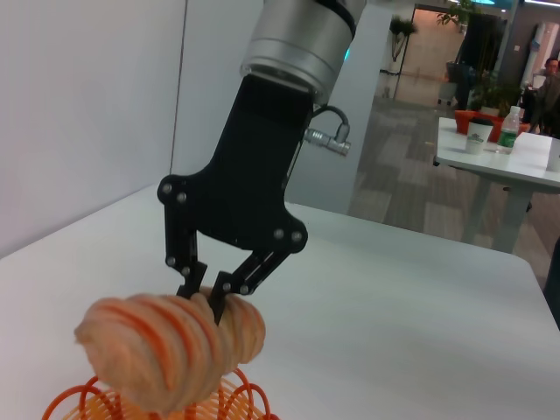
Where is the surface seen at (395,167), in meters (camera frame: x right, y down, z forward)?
(0.807, -0.304, 3.565)

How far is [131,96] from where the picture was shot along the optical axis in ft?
2.347

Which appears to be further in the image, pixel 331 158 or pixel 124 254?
pixel 331 158

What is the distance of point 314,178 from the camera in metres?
0.971

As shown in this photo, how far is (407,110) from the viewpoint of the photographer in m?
4.885

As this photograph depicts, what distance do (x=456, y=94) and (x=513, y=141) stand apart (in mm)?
3265

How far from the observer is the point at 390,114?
16.162 ft

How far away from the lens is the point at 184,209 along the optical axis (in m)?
0.249

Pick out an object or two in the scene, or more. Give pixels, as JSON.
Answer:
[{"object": "loaf", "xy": [176, 345]}]

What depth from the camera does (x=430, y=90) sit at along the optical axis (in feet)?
15.842

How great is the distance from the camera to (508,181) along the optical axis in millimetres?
1621

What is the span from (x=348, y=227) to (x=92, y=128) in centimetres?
37.7

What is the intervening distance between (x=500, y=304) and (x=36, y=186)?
1.751ft

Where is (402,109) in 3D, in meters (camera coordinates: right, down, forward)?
(1.174, -0.942, 4.881)

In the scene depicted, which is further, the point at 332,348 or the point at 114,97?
the point at 114,97

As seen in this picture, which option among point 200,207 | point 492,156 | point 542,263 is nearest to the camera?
point 200,207

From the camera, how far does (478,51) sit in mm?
4753

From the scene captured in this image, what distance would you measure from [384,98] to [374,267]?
445.3 cm
